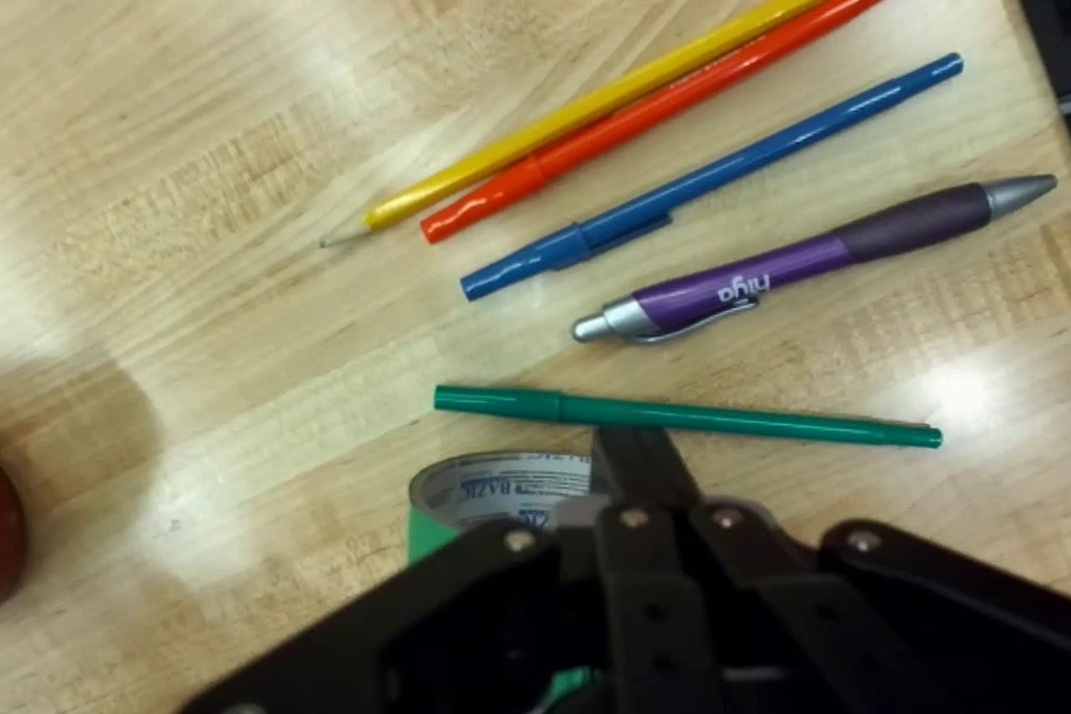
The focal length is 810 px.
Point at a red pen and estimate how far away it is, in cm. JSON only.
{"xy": [644, 120], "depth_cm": 23.1}
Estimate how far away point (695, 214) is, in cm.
24.2
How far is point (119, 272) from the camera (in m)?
0.26
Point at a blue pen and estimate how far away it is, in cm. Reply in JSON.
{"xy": [722, 174], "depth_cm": 23.2}
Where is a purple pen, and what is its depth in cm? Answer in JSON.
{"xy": [810, 257], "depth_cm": 23.1}
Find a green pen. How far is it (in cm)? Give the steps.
Position in the image: (688, 419)
Endpoints: (433, 396), (941, 441)
Apparent size = sqrt((941 - 433)^2 + (441 - 396)^2) = 510 px
Physical size ≈ 15.5 cm
Depth = focal length * physical size / apparent size = 810 * 15.5 / 510 = 24.6 cm
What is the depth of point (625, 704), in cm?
8.0
